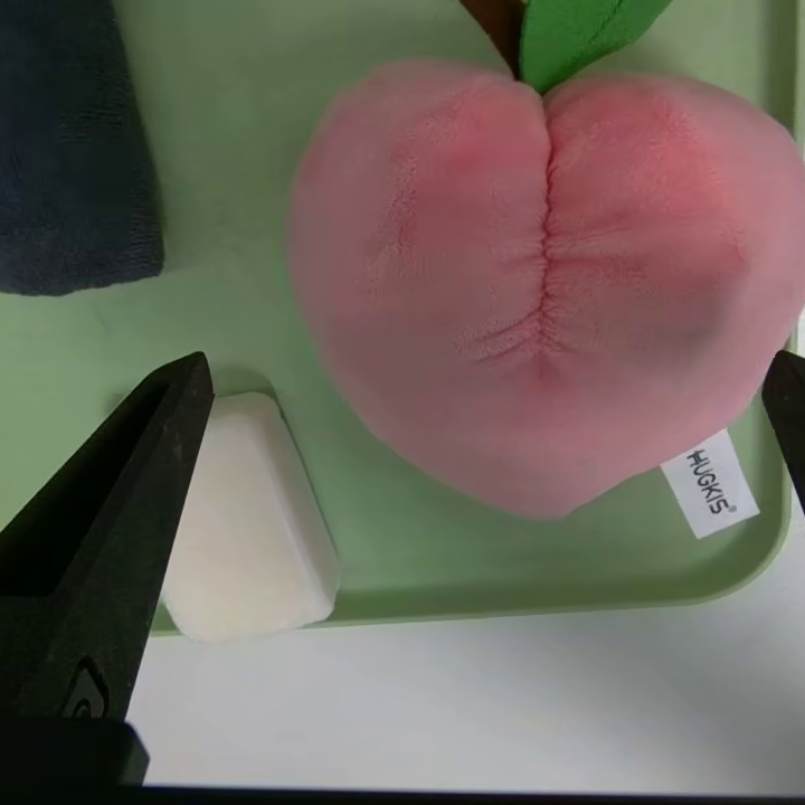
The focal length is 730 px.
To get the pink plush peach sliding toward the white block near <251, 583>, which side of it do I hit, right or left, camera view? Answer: right
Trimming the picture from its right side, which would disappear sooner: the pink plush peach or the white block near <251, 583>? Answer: the pink plush peach
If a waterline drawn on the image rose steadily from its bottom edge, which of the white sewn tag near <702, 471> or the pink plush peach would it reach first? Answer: the white sewn tag
